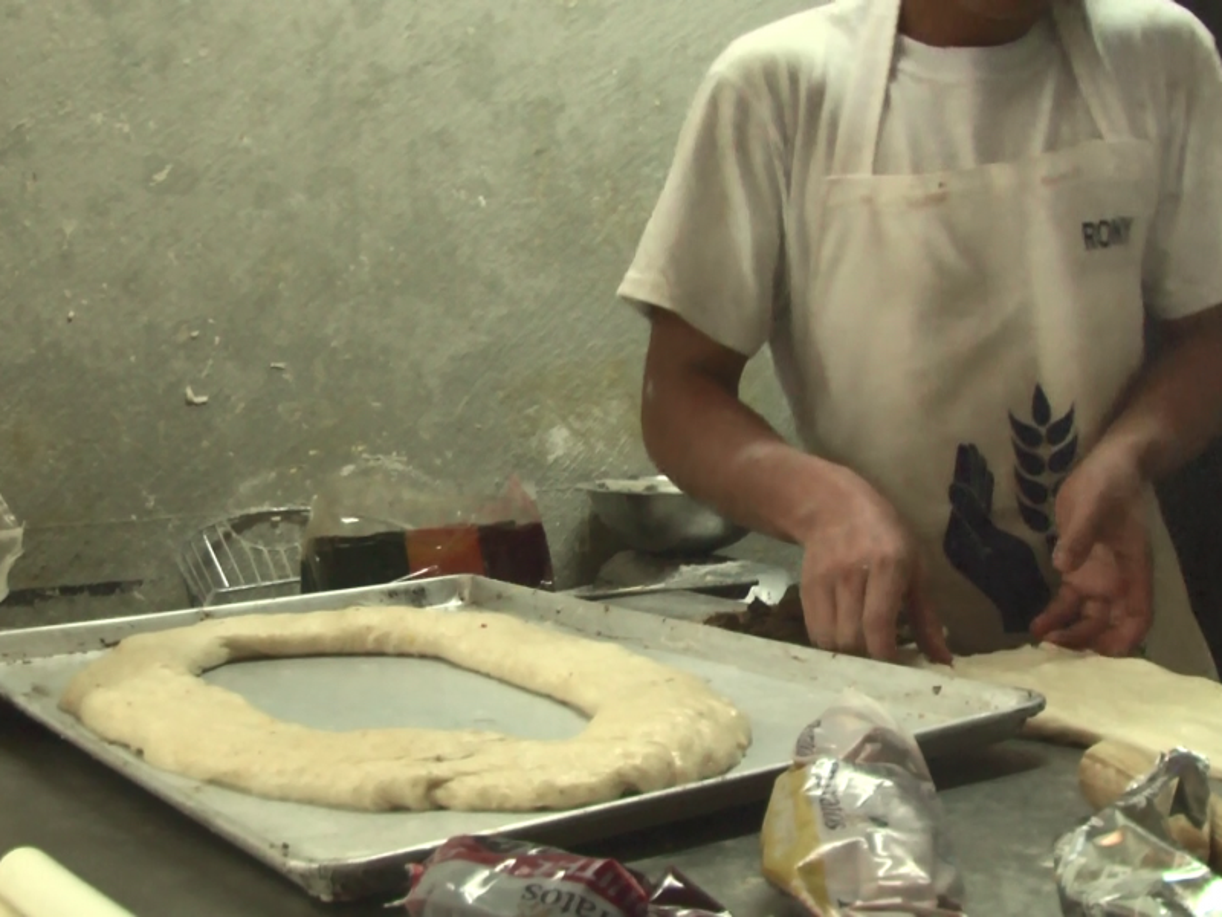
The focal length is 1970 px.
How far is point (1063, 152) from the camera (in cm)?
163.6
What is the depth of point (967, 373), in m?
1.627
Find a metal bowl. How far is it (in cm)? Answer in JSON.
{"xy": [660, 517], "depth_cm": 217.6}
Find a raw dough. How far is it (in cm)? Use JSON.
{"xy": [408, 760], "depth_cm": 118.3}
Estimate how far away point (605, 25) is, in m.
2.391
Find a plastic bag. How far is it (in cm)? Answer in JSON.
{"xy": [417, 532], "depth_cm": 183.8}
